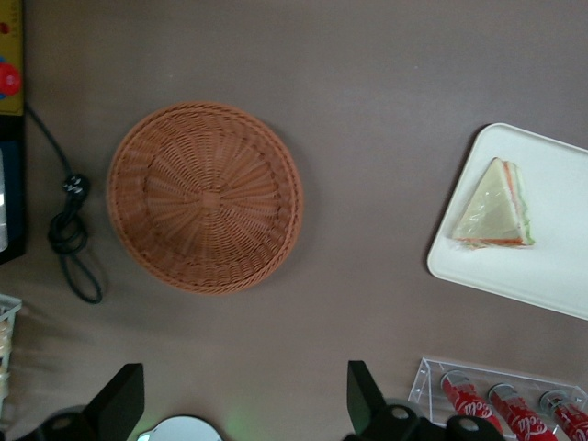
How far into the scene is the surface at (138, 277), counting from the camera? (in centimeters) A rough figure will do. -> 62 centimeters
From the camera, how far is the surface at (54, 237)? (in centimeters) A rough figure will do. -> 58 centimeters
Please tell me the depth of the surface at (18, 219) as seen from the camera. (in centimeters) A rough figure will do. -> 57 centimeters
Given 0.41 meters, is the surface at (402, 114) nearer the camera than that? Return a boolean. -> false
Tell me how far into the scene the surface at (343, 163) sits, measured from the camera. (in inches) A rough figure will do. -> 23 inches
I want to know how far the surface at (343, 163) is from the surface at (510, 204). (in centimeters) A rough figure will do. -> 28 centimeters
